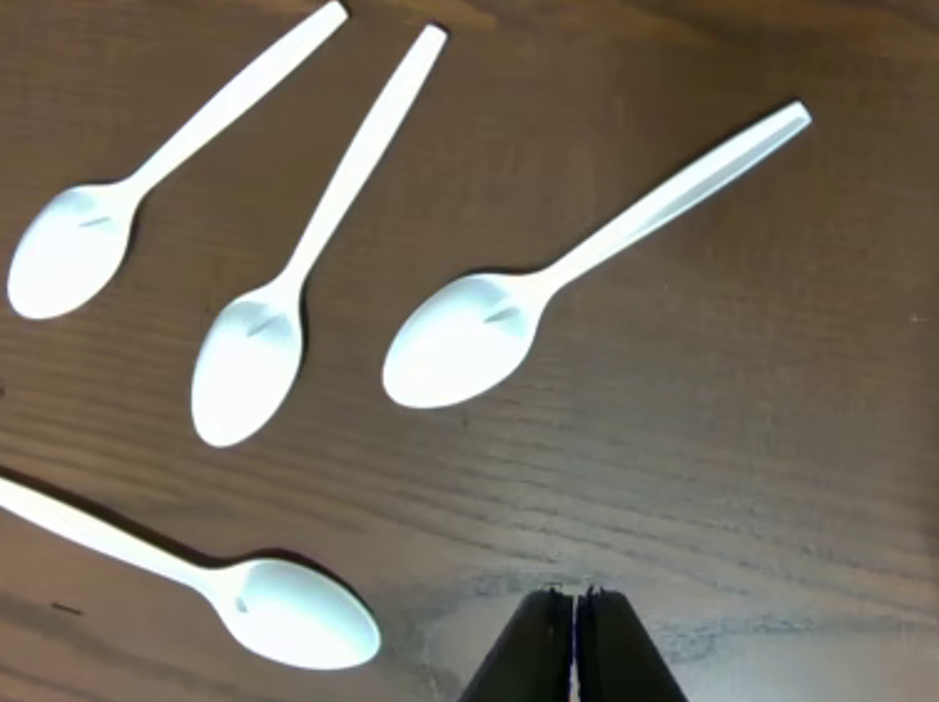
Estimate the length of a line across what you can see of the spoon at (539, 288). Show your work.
Real size ≈ 16.9 cm
Edges: (386, 391), (805, 112)
Apparent size = √((805 − 386)² + (391 − 112)²) = 503 px
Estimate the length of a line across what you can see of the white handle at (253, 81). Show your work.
Real size ≈ 10.1 cm
Edges: (133, 187), (341, 5)
Apparent size = √((341 − 133)² + (187 − 5)²) = 276 px
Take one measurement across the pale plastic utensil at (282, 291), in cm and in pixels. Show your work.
Real size ≈ 14.8 cm
Edges: (207, 443), (391, 75)
Apparent size = √((391 − 207)² + (443 − 75)²) = 411 px
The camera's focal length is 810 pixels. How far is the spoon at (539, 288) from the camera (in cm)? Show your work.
Distance = focal length × real size / apparent size = 810 × 16.9 / 503 = 27.2 cm
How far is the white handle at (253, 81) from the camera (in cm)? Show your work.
Distance = focal length × real size / apparent size = 810 × 10.1 / 276 = 29.6 cm
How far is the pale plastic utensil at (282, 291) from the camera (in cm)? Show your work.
Distance = focal length × real size / apparent size = 810 × 14.8 / 411 = 29.2 cm
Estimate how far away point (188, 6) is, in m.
0.289
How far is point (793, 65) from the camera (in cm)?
26.2
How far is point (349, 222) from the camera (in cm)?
28.4
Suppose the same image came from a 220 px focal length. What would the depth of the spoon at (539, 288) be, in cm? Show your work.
Distance = focal length × real size / apparent size = 220 × 16.9 / 503 = 7.4 cm
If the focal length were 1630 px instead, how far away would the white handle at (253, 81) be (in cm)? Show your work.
Distance = focal length × real size / apparent size = 1630 × 10.1 / 276 = 59.6 cm
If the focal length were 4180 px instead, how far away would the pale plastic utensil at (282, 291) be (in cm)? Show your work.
Distance = focal length × real size / apparent size = 4180 × 14.8 / 411 = 150.5 cm
